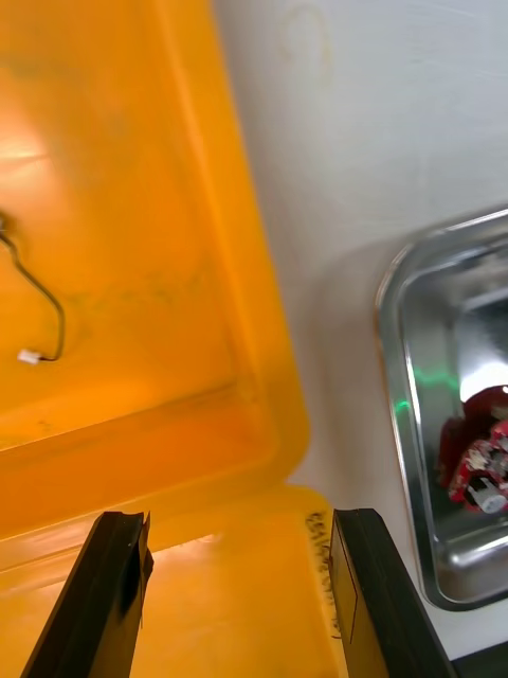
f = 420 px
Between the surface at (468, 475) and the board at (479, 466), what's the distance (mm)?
10 mm
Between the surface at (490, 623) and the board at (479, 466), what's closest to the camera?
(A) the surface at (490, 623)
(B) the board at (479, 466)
(B) the board at (479, 466)
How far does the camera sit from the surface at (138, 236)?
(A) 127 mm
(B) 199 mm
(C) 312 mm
(B) 199 mm
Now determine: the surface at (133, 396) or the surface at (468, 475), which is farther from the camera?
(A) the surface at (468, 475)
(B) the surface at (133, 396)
(A) the surface at (468, 475)
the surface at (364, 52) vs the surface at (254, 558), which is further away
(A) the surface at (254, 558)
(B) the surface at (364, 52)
(A) the surface at (254, 558)
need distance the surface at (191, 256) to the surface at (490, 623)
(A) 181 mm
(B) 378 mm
(B) 378 mm
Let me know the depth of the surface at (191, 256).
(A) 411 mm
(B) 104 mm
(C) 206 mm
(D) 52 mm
(C) 206 mm
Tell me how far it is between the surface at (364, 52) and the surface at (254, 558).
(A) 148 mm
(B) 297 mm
(B) 297 mm
